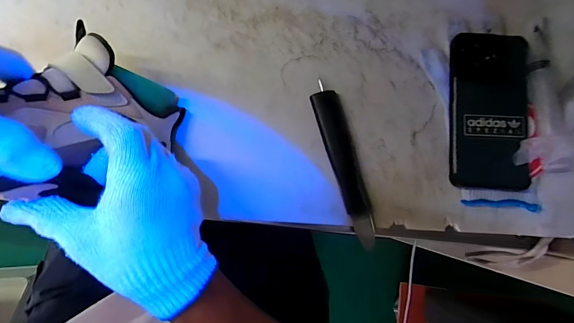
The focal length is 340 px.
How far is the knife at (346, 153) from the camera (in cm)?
36.0
